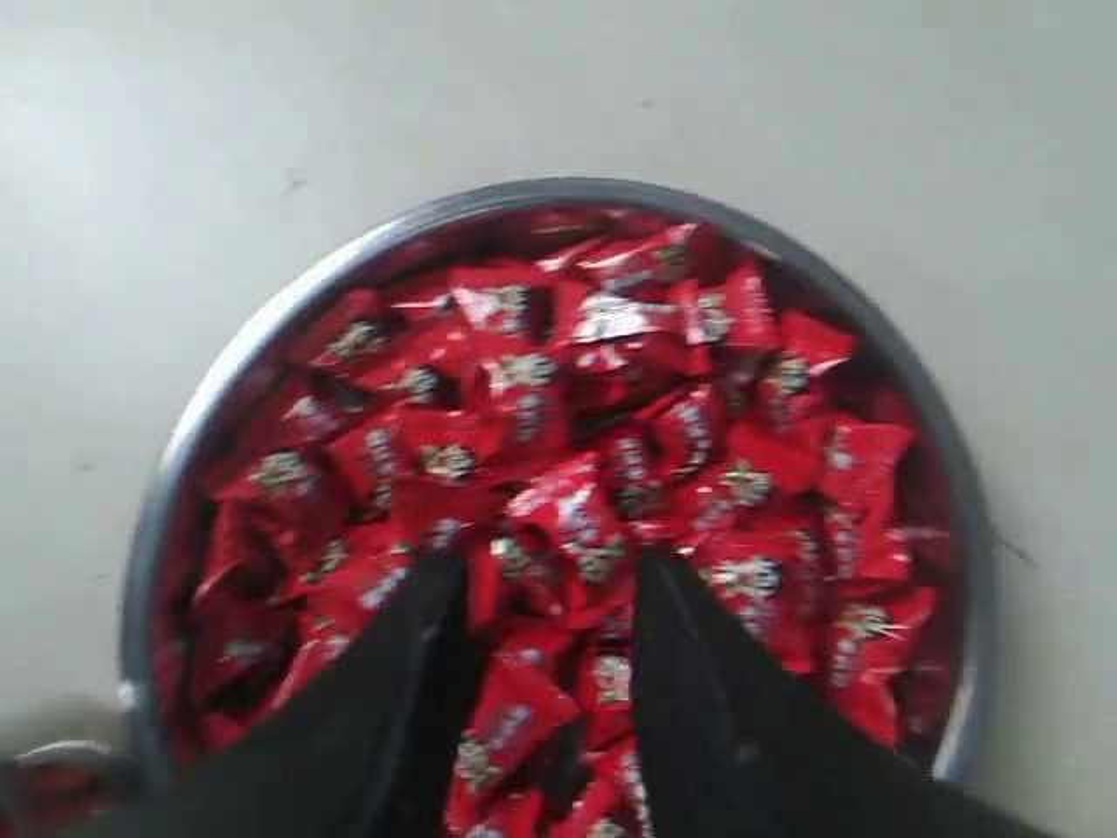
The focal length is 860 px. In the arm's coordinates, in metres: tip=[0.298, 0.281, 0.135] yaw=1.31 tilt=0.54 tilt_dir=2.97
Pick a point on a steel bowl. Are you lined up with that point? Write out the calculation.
Steel bowl: at (168, 549)
Going straight down, the gripper lands at: (568, 577)
Gap right in the image ~ -0.110 m
Gap up in the image ~ 0.007 m
Image right, in the arm's axes = (cos(yaw), sin(yaw)) = (cos(1.31), sin(1.31)) = (0.258, 0.966)
Image up, in the arm's axes = (-sin(yaw), cos(yaw)) = (-0.966, 0.258)
Move = gap right * image right + gap up * image up = -0.110 * (0.258, 0.966) + 0.007 * (-0.966, 0.258) = (-0.035, -0.104) m
New position = tip + move = (0.298, 0.281) + (-0.035, -0.104) = (0.263, 0.177) m
Length of the move = sqrt((-0.035)**2 + (-0.104)**2) = 0.110 m
Lined up (within 0.02 m)? 0.110 >= 0.02, so no
